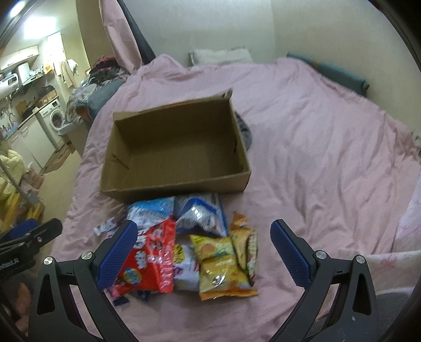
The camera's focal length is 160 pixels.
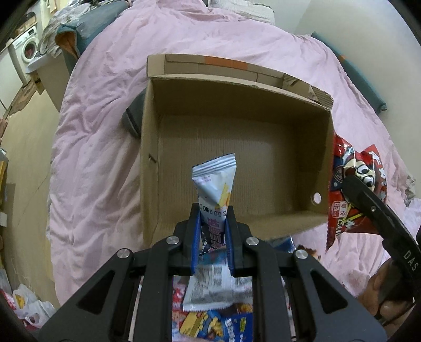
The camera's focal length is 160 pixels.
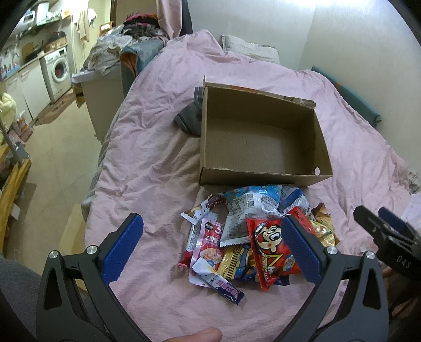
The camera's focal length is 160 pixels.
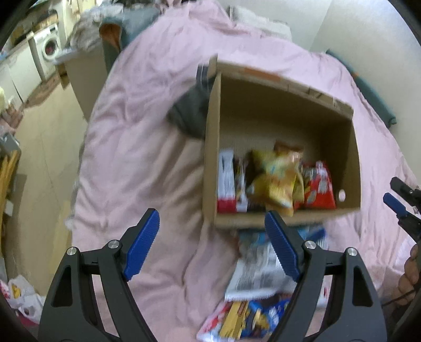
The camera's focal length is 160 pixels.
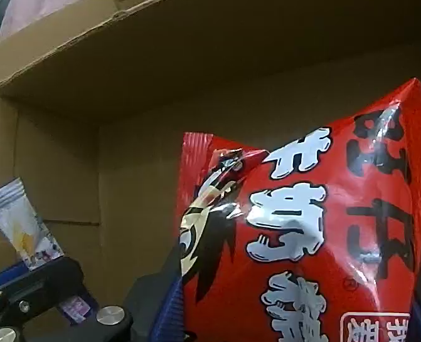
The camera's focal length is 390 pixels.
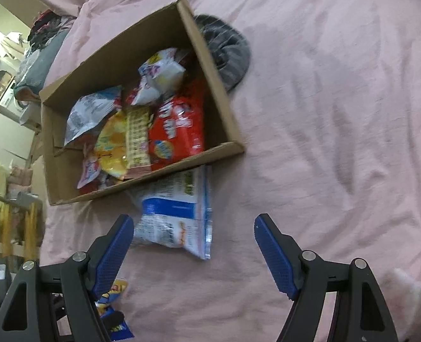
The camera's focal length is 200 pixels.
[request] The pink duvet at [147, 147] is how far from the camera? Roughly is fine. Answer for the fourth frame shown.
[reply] 27 centimetres.
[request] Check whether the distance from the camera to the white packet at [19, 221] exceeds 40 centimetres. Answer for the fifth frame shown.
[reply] No.
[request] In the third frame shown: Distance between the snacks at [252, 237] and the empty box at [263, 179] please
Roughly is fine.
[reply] 11 centimetres.
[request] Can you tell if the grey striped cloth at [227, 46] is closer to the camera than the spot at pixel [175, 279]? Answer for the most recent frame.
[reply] No.
